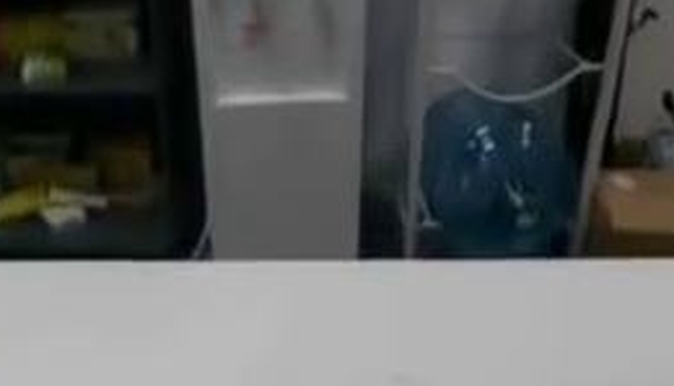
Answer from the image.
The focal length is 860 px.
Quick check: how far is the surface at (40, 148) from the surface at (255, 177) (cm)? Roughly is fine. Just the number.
58
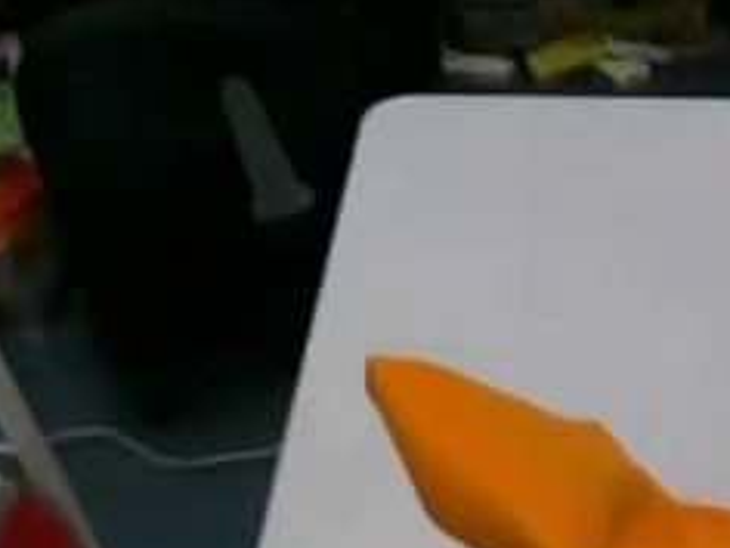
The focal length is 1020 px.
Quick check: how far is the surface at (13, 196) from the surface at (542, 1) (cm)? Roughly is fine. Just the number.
97
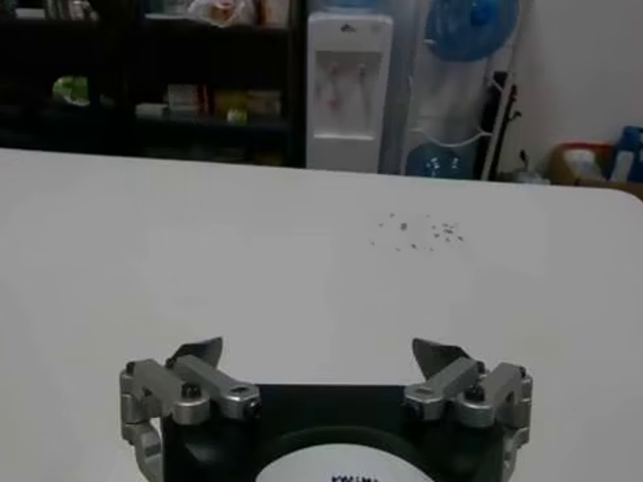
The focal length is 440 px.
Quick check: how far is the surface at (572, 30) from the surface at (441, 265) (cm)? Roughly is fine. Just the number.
174
